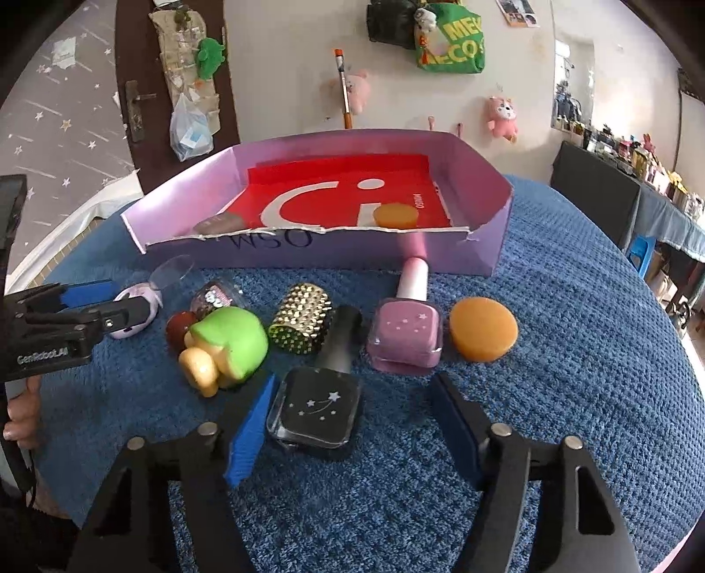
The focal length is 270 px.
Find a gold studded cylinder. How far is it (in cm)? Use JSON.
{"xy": [301, 325], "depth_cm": 12.9}
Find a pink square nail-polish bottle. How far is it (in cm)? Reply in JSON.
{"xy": [406, 337], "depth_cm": 12.2}
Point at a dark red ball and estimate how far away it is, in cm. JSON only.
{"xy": [179, 329], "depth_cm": 13.2}
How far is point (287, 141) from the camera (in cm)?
31.6
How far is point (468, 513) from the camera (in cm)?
7.6
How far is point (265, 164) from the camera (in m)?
0.340
